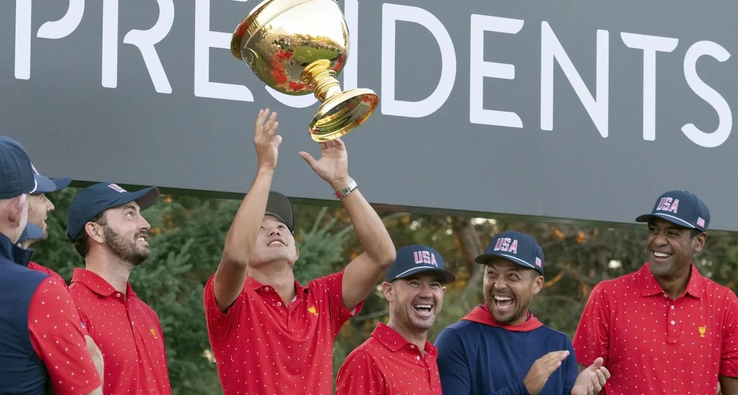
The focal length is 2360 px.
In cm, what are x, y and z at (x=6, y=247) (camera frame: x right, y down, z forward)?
(-103, 14, 672)

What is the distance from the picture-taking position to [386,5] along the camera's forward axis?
11687 mm

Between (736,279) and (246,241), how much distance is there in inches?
944

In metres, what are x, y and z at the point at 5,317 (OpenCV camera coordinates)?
(-0.98, 0.32, 6.39)

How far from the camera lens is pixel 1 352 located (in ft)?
20.9

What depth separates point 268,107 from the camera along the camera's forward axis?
36.7 ft

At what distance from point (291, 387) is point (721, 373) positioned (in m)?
3.07

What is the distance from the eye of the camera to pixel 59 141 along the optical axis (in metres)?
10.5

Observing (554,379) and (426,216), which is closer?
(554,379)

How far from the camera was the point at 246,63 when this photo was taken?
9508 mm

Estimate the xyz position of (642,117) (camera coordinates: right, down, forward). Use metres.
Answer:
(1.44, -0.42, 12.49)

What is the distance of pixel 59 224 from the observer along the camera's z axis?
70.0 feet

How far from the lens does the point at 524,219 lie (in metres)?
12.1

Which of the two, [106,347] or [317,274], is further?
[317,274]

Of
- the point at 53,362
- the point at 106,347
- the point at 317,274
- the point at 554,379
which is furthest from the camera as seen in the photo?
the point at 317,274

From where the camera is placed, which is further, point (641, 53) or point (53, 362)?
point (641, 53)

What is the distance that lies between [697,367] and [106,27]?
333cm

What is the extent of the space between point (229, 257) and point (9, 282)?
117 inches

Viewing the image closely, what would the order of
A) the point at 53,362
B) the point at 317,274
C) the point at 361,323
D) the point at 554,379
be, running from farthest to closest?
the point at 361,323, the point at 317,274, the point at 554,379, the point at 53,362

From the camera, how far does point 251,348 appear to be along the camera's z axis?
32.0ft

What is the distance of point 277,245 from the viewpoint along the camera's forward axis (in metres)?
10.2

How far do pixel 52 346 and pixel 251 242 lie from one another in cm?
311

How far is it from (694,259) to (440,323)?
3.57 metres
